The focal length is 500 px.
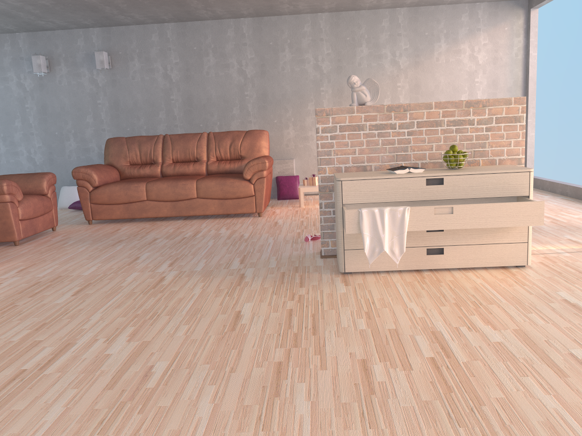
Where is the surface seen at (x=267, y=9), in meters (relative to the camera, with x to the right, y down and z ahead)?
(-0.30, -2.67, 6.44)

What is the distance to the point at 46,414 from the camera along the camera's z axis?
1716 millimetres

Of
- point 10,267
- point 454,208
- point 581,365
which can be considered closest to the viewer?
point 581,365

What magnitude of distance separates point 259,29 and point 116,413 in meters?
6.10

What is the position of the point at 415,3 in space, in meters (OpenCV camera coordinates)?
(1.62, -2.79, 6.56)

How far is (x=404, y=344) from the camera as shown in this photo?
83.1 inches

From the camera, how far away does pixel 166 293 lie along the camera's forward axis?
2982 mm

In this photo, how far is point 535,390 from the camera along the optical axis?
170 cm

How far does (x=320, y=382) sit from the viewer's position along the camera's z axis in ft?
6.00

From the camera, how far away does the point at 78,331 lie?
8.07ft

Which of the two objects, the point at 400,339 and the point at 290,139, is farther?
the point at 290,139

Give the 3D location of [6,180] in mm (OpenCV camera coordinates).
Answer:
(-2545, -333, 4509)

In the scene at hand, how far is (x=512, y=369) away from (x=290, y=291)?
1.34m

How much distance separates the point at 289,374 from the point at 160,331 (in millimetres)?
795

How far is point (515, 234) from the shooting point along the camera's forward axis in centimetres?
307

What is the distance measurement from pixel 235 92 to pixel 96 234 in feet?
9.86

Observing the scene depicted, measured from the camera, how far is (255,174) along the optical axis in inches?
215

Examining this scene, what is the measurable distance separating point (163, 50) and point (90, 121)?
1.47 metres

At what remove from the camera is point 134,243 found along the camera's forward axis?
451 centimetres

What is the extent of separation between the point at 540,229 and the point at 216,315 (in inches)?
117

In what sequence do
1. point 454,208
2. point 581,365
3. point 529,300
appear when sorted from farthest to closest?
point 454,208 → point 529,300 → point 581,365

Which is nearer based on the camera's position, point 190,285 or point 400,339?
point 400,339

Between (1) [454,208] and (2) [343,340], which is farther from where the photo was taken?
(1) [454,208]
